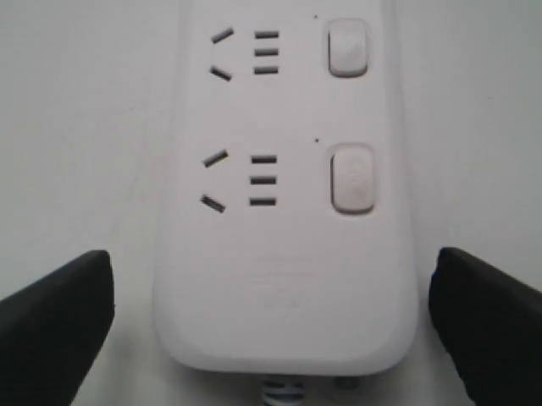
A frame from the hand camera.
### Where in the image can you see the power strip?
(284, 185)

### 2 in: is the point at (293, 146) farther than that from the camera? Return a boolean.
True

### Please identify which of the point at (471, 190) and the point at (484, 364) is nearest the camera.
point at (484, 364)

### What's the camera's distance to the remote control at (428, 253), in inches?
Not in view.

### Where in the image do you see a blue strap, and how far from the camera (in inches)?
Can't see any blue strap.

